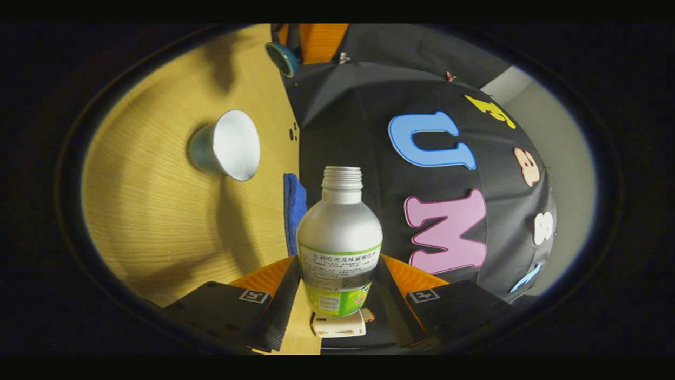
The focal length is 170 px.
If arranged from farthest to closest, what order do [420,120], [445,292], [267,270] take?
[420,120] > [267,270] > [445,292]

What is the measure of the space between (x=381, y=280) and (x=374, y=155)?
44.4cm

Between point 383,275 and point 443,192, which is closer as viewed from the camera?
point 383,275

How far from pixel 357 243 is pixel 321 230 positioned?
0.025 metres

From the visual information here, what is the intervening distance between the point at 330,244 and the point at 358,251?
0.020 meters

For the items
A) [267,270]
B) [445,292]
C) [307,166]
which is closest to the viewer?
[445,292]

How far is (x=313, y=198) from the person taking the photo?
1.974ft

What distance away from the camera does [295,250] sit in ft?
1.246

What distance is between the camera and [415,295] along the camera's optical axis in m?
0.062

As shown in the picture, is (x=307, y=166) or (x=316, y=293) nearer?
(x=316, y=293)

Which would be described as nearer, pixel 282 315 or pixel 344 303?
pixel 282 315

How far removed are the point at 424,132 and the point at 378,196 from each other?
11.42 inches

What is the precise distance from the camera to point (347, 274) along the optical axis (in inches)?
3.93

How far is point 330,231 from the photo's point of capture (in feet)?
0.328

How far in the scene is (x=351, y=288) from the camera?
10.3cm

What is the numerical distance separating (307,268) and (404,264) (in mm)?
78

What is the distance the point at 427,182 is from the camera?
480mm

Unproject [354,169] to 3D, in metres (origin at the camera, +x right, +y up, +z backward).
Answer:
(0.012, 0.016, -0.113)

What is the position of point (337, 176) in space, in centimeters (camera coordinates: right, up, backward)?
(0.0, 1.1, -11.0)

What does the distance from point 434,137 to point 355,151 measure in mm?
267

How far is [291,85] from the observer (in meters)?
0.443

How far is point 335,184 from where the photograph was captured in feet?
0.360

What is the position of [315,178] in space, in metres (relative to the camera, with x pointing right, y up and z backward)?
(-0.079, 0.045, -0.578)
